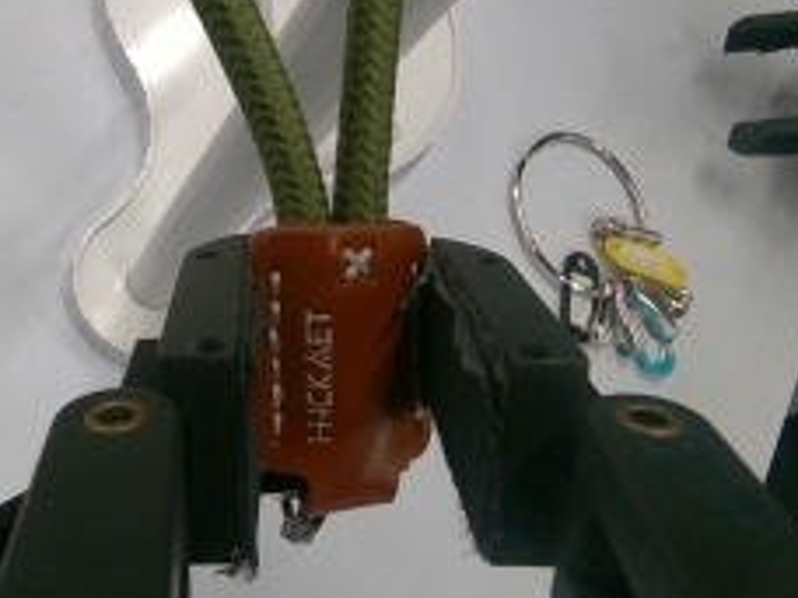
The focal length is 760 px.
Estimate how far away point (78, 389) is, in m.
0.267
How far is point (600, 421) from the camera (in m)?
0.074
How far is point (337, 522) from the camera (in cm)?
29.5
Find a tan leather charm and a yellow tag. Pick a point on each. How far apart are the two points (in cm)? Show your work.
Tan leather charm: pixel (341, 417), depth: about 9.6 cm
Yellow tag: pixel (642, 260), depth: about 37.9 cm
Offset in the image plane: about 17.3 cm
Depth offset = 37.9 - 9.6 = 28.3 cm
Straight-line distance = sqrt(offset in the image plane^2 + depth offset^2) = sqrt(17.3^2 + 28.3^2) = 33.2 cm
